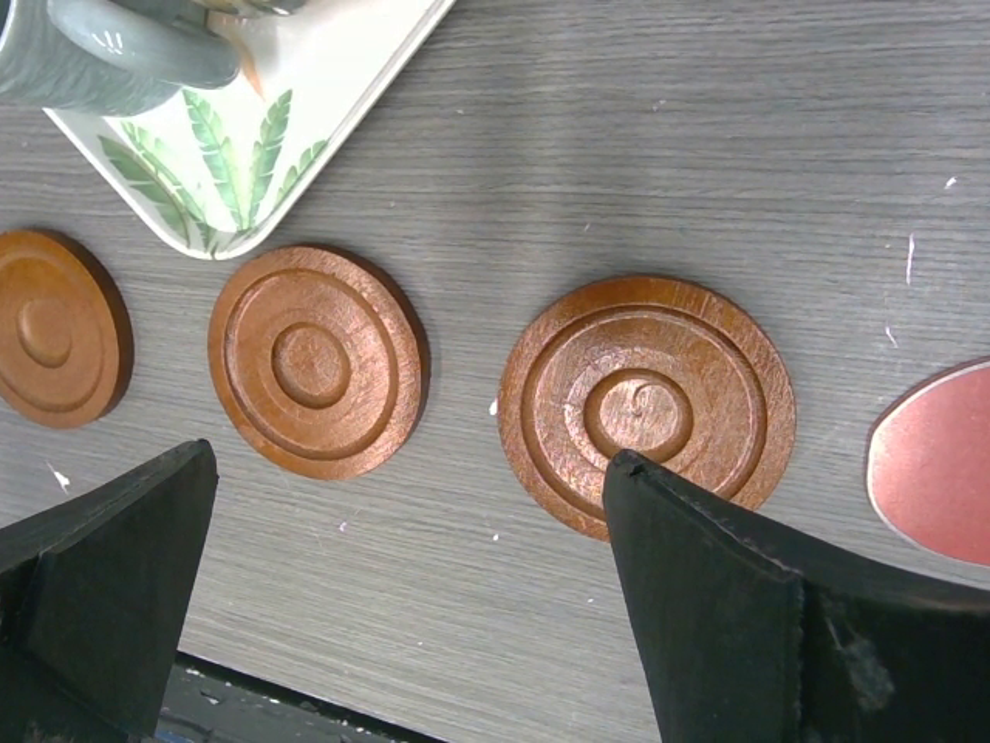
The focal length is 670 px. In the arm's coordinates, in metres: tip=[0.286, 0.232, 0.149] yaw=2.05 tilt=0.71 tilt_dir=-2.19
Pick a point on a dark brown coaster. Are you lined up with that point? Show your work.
Dark brown coaster: pixel (647, 372)
Spot straight below the gripper: (530, 349)
Error right in the picture ≈ 0.045 m
Error up in the picture ≈ -0.005 m
Picture right, in the arm's axes = (cos(yaw), sin(yaw)) = (cos(2.05), sin(2.05)) = (-0.461, 0.887)
Picture up, in the arm's axes = (-sin(yaw), cos(yaw)) = (-0.887, -0.461)
Move = error right × picture right + error up × picture up = 0.045 × (-0.461, 0.887) + (-0.005) × (-0.887, -0.461) = (-0.016, 0.042) m
Goal = tip + move = (0.286, 0.232) + (-0.016, 0.042) = (0.270, 0.274) m
Distance to move = √((-0.016)² + 0.042²) = 0.045 m
Lined up (within 0.02 m)? 0.045 ≥ 0.02, so no
